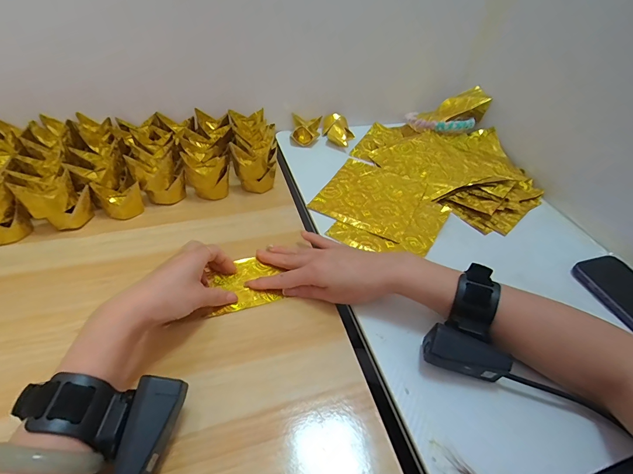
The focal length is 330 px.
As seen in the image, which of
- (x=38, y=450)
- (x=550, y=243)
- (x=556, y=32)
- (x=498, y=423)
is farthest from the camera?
(x=550, y=243)

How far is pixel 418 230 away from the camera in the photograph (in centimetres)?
45.4

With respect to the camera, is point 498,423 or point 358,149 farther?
point 358,149

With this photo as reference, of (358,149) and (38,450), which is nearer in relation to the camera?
(38,450)

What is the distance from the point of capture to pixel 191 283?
1.044 feet

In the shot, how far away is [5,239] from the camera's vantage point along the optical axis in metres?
0.396

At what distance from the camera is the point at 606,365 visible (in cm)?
27.1

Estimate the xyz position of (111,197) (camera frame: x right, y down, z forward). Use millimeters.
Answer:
(-270, -52, 441)

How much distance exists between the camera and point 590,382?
0.276 m

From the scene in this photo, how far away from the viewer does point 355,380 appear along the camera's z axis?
1.020 ft

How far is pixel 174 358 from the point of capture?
311mm

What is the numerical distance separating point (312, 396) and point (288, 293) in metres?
0.112

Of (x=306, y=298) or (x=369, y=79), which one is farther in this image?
(x=369, y=79)

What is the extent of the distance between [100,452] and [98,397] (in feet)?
0.116

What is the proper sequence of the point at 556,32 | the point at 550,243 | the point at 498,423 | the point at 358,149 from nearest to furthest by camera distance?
the point at 498,423 → the point at 556,32 → the point at 550,243 → the point at 358,149

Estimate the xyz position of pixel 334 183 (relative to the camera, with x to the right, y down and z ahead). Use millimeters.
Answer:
(29, -83, 519)

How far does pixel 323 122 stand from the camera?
2.091ft

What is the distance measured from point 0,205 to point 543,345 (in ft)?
1.915

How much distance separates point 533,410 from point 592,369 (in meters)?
0.060

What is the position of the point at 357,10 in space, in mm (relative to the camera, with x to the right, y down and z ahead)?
(68, -375, 555)

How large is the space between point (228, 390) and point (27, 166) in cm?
38.5

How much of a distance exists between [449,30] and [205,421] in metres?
0.767

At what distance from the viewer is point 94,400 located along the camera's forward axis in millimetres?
222
